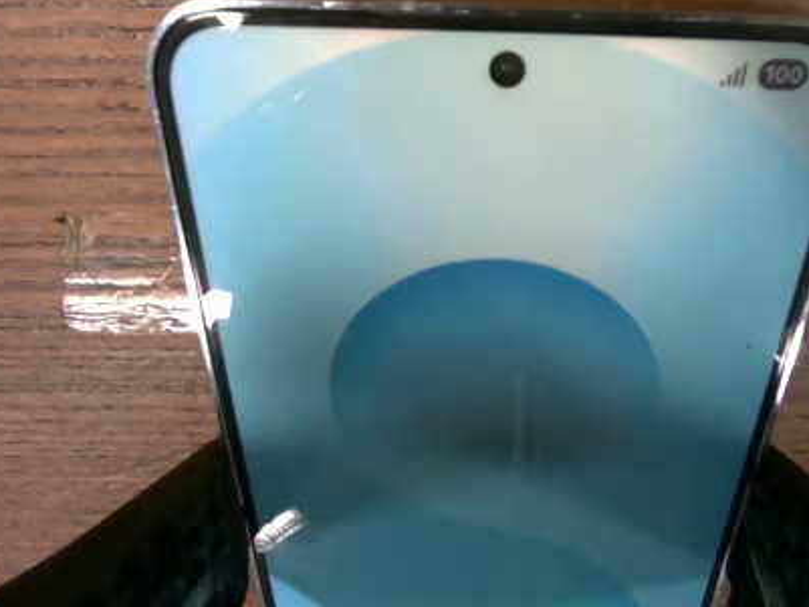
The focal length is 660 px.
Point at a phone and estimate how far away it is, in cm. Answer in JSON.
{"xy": [509, 196], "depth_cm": 6.8}
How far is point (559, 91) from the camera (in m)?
0.063
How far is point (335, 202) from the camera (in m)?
0.068
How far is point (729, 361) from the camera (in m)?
0.076
